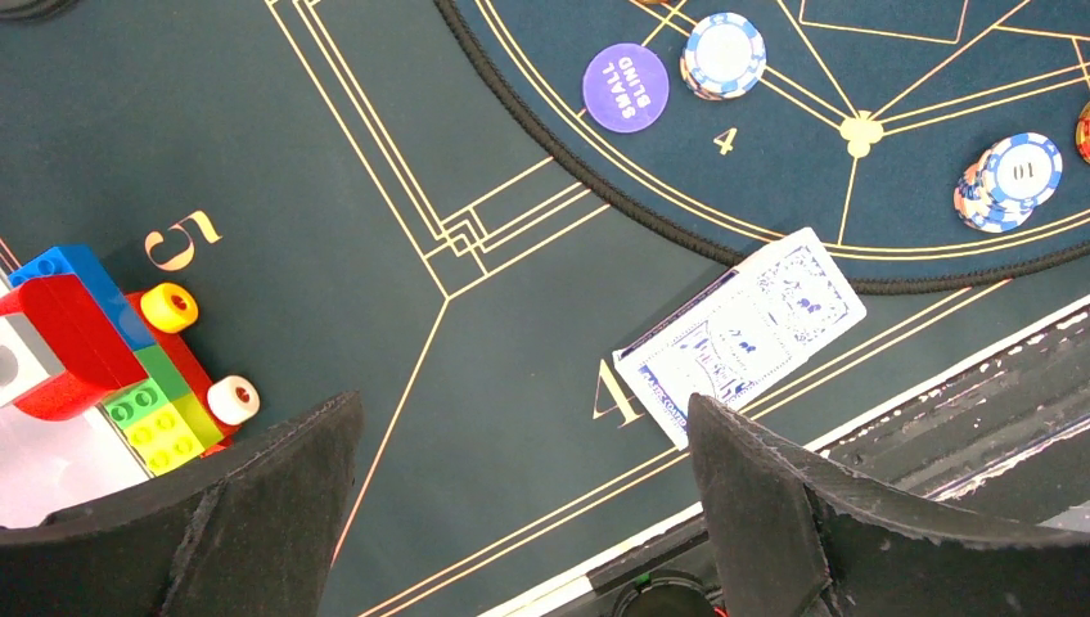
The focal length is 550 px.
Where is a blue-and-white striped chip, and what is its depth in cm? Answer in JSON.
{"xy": [1023, 161], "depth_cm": 29.2}
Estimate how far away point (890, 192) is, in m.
0.315
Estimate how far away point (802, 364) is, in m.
0.335
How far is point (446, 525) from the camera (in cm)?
35.2
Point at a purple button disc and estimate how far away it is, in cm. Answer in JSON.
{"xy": [626, 82], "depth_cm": 30.3}
